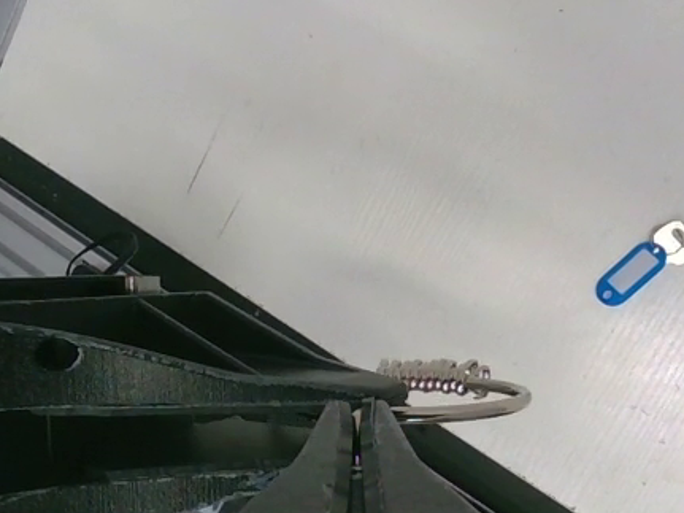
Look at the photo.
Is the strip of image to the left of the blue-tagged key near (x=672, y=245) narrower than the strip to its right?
no
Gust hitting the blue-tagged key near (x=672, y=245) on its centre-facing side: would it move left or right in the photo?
right
